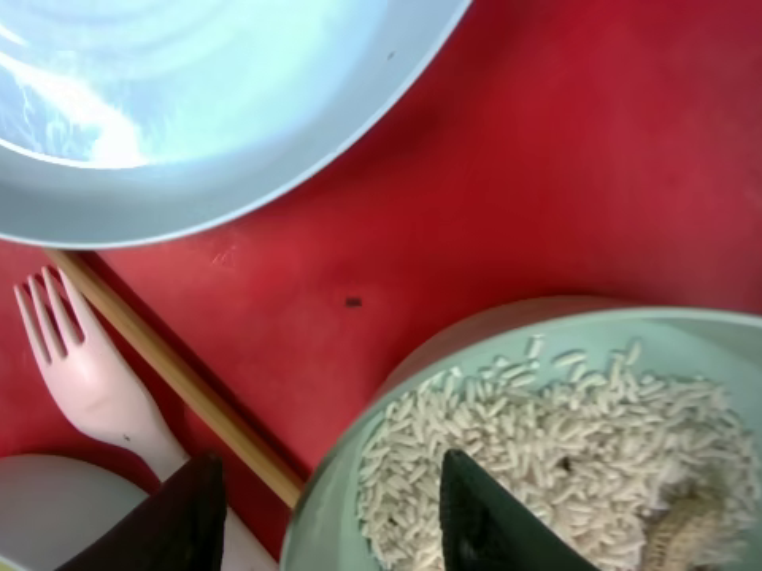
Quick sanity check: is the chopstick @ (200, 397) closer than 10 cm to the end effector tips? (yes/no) Yes
